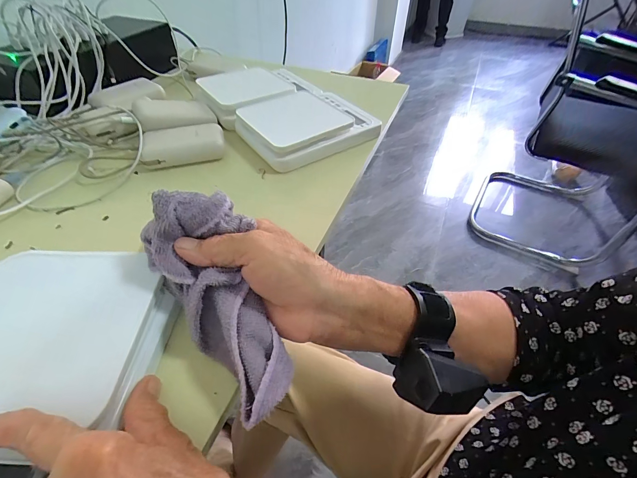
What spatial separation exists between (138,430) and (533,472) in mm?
255

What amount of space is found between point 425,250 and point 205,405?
1.181m

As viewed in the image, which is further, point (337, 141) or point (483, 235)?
point (483, 235)

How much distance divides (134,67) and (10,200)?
31.3cm

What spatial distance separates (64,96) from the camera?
0.465 metres

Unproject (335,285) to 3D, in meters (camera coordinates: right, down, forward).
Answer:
(0.011, 0.030, 0.200)

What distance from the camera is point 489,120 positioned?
2143 millimetres

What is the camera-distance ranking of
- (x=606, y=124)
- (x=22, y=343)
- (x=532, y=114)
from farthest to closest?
(x=532, y=114)
(x=606, y=124)
(x=22, y=343)

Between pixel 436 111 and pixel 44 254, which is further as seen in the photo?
pixel 436 111

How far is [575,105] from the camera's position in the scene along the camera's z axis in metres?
1.011

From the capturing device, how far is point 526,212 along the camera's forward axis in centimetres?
143.1

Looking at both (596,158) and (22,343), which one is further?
(596,158)

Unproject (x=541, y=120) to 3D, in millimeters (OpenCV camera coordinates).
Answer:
(713, -378, 987)

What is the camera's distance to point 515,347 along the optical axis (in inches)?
9.70

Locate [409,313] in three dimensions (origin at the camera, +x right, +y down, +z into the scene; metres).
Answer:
(0.065, 0.054, 0.222)

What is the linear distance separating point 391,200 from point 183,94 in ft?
3.665

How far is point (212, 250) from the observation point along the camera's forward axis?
0.211m

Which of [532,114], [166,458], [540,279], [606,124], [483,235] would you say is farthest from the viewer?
[532,114]

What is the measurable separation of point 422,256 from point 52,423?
47.58 inches

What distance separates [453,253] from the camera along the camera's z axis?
126.5cm

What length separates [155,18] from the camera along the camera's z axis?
59.8 cm

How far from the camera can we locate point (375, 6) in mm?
1886

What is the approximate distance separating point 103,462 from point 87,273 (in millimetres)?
159
